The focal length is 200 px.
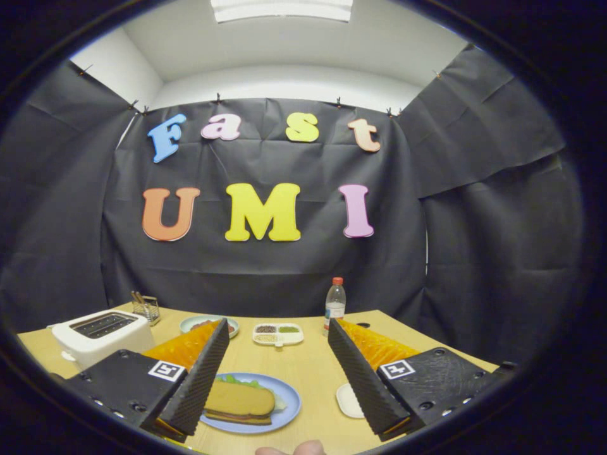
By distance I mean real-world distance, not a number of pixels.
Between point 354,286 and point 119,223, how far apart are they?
1294mm

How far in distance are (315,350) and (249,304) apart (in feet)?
1.60

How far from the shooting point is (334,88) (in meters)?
1.12

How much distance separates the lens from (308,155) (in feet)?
3.42

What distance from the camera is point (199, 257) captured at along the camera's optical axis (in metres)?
0.87

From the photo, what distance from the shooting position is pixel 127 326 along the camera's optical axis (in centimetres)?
21.4

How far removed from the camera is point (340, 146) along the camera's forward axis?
107.1 cm

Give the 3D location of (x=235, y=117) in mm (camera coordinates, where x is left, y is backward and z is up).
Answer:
(384, -989, 758)

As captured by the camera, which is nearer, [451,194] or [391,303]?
[451,194]

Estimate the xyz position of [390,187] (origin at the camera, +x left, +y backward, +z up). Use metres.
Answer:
(-0.496, -1.062, 0.260)

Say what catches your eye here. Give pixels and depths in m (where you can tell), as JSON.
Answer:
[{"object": "white toaster", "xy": [98, 336]}, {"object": "small white tray", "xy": [348, 400]}, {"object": "red cap", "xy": [338, 282], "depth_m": 0.609}, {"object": "blue plate", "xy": [285, 404]}]

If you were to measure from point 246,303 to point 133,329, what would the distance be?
2.264 feet

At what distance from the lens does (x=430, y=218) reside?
983mm

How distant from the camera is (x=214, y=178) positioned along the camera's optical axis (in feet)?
3.08

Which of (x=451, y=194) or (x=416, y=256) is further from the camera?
(x=416, y=256)

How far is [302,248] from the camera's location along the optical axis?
966 millimetres

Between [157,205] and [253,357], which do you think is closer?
[253,357]

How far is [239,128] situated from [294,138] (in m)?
0.33
